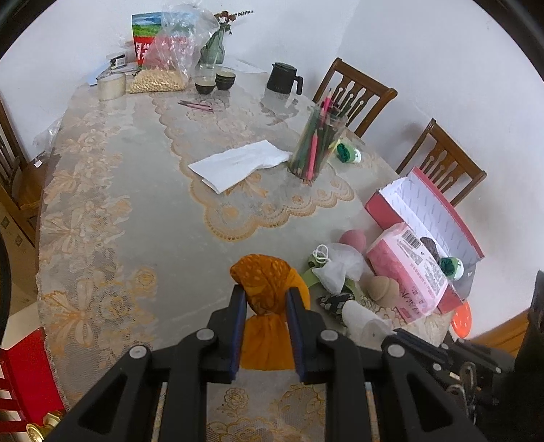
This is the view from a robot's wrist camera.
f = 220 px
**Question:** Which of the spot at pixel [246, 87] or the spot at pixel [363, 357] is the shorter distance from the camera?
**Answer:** the spot at pixel [363, 357]

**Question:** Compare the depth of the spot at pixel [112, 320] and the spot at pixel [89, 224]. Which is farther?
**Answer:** the spot at pixel [89, 224]

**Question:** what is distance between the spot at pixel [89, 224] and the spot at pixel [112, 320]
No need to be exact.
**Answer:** 138 mm

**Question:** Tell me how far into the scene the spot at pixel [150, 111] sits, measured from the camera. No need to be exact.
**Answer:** 426 mm

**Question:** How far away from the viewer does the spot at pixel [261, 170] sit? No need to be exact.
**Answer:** 383 mm

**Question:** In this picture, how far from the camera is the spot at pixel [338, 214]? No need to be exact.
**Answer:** 373 mm

